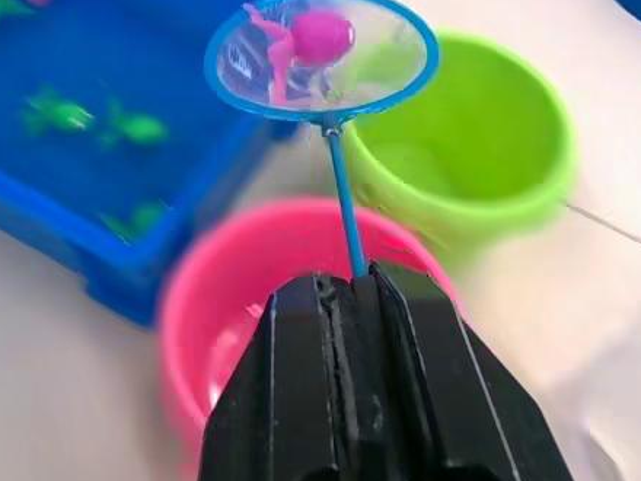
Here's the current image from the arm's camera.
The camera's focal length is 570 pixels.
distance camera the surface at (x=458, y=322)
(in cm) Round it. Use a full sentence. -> The distance from the camera to the surface at (x=458, y=322) is 7cm.
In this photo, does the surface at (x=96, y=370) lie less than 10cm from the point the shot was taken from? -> No
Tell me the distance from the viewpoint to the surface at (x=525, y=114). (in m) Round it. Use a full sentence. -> In camera coordinates, the surface at (x=525, y=114) has a depth of 0.30m.
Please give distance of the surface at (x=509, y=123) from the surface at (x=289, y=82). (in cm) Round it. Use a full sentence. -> Measured in 3D, the distance from the surface at (x=509, y=123) to the surface at (x=289, y=82) is 15cm.
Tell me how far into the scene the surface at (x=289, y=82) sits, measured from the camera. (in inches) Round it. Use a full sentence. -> The depth of the surface at (x=289, y=82) is 8in.
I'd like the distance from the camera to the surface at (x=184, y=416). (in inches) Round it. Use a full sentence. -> The z-distance from the camera to the surface at (x=184, y=416) is 8in.
